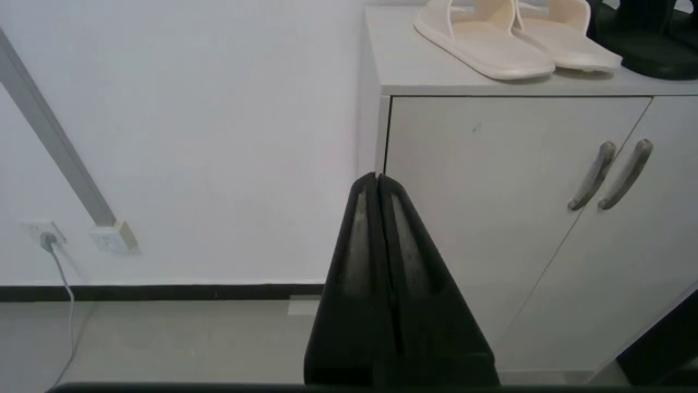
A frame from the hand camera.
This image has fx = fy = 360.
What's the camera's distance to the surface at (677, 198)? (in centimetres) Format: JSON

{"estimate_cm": 35.6}

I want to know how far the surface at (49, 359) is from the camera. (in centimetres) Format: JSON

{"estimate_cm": 72.4}

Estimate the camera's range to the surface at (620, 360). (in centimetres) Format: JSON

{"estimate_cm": 74.6}

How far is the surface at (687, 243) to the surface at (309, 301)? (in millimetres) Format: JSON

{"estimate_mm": 665}

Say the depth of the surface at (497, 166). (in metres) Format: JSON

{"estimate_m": 0.318}

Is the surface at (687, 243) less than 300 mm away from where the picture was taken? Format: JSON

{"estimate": false}

